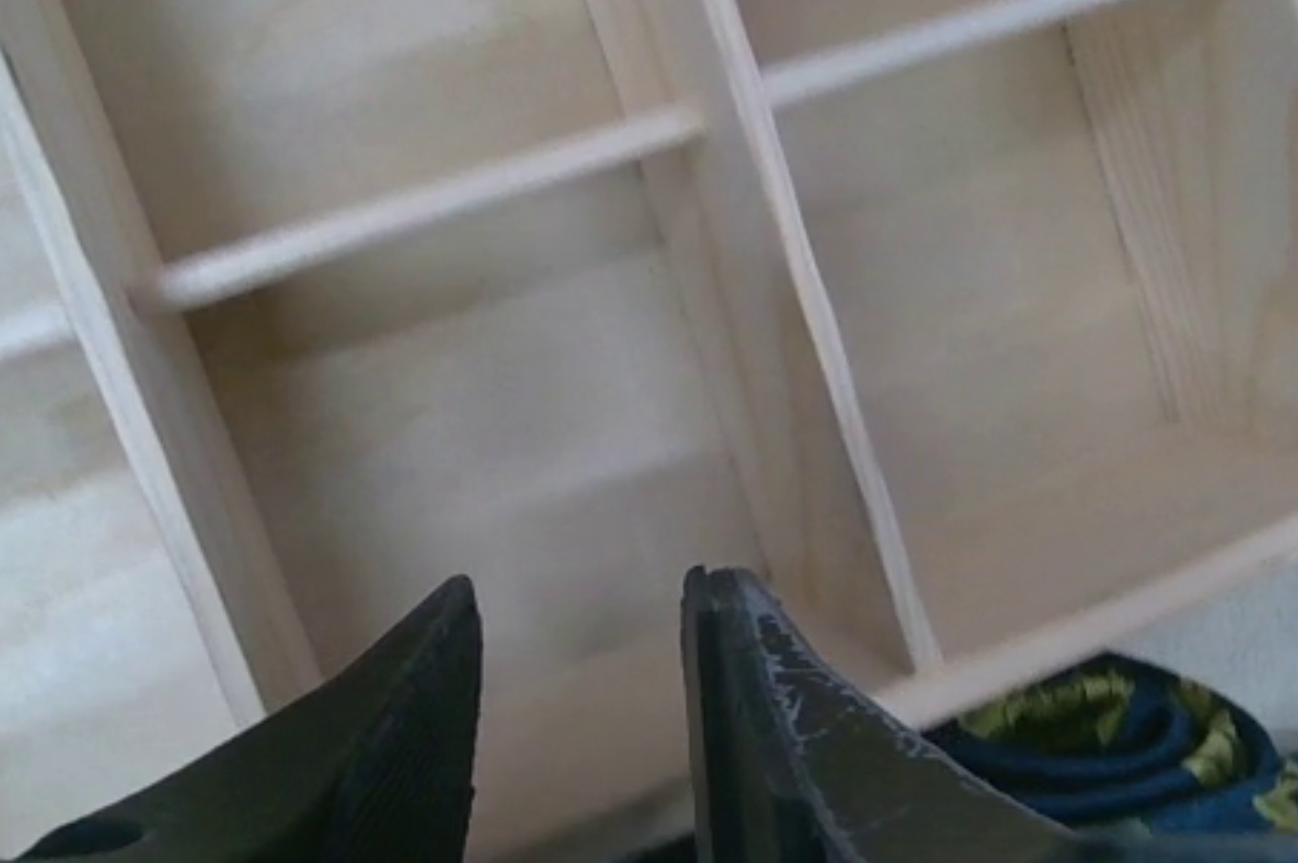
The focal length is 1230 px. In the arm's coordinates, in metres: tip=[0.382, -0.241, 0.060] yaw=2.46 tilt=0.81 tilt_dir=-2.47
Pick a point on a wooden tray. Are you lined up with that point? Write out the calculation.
Wooden tray: pixel (258, 155)
Where the gripper would land, going straight down: (552, 535)
Offset right in the image ≈ -0.044 m
Offset up in the image ≈ 0.057 m
Image right, in the arm's axes = (cos(yaw), sin(yaw)) = (cos(2.46), sin(2.46)) = (-0.777, 0.630)
Image up, in the arm's axes = (-sin(yaw), cos(yaw)) = (-0.630, -0.777)
Move = offset right × image right + offset up × image up = -0.044 × (-0.777, 0.630) + 0.057 × (-0.630, -0.777) = (-0.002, -0.072) m
Target = tip + move = (0.382, -0.241) + (-0.002, -0.072) = (0.380, -0.313) m
Length of the move = √((-0.002)² + (-0.072)²) = 0.072 m
Lined up (within 0.02 m)? 0.072 ≥ 0.02, so no
